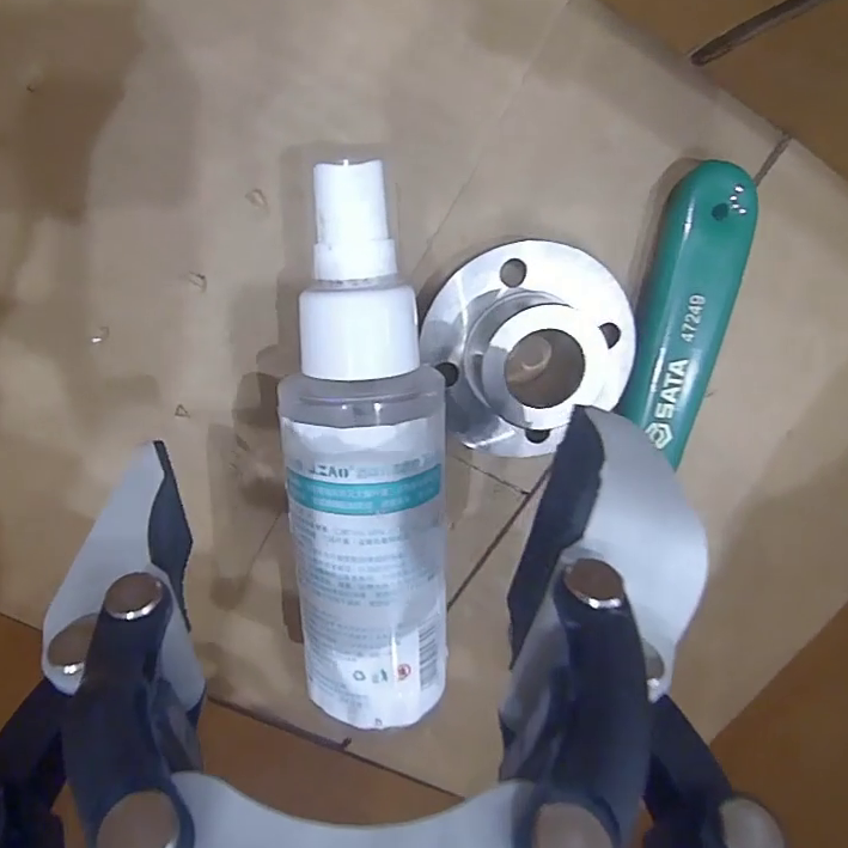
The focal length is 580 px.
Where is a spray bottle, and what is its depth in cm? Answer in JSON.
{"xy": [360, 415], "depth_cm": 11.5}
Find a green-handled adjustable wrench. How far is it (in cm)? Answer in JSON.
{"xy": [690, 292], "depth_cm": 13.4}
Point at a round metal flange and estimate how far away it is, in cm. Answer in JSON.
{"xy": [530, 331], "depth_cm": 13.3}
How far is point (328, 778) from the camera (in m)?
0.18
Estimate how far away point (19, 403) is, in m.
0.16
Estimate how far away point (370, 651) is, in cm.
13.4
